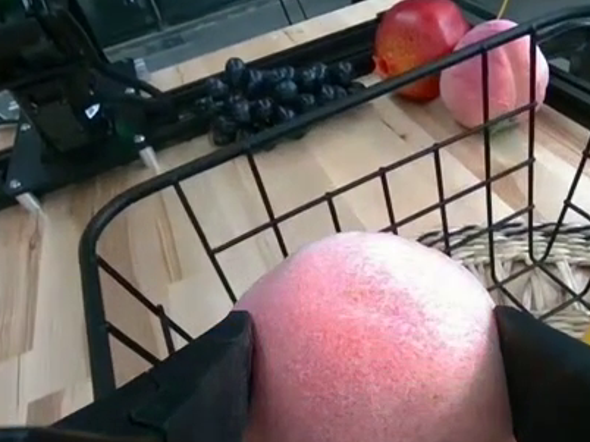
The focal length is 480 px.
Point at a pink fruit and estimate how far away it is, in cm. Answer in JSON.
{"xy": [377, 430], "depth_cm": 8.5}
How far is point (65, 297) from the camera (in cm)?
31.8
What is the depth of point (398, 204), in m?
0.317
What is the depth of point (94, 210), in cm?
38.0
